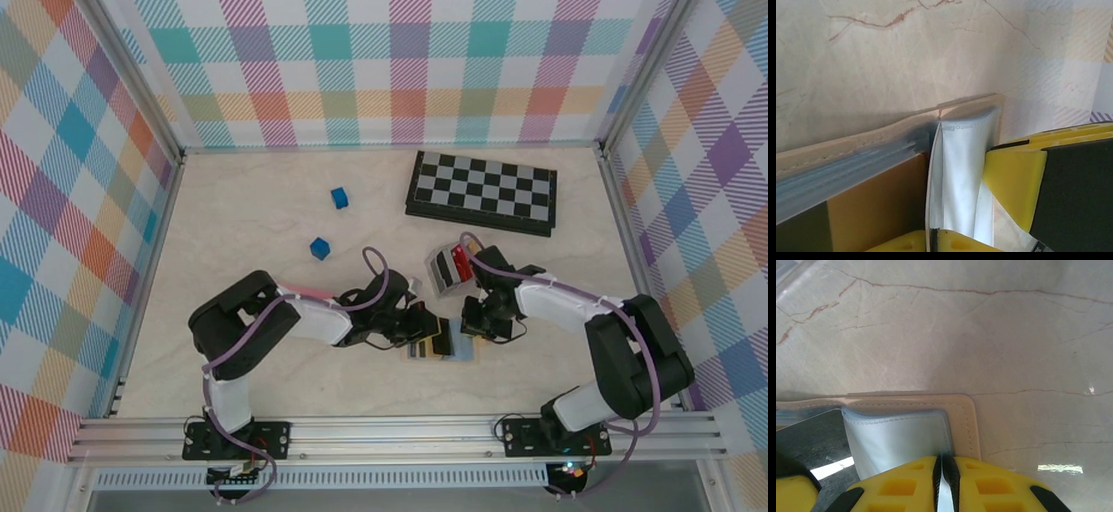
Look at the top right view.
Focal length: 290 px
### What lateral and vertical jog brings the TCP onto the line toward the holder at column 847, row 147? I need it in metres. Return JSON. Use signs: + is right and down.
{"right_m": -0.023, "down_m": -0.036}

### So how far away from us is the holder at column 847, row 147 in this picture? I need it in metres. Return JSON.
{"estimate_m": 0.078}

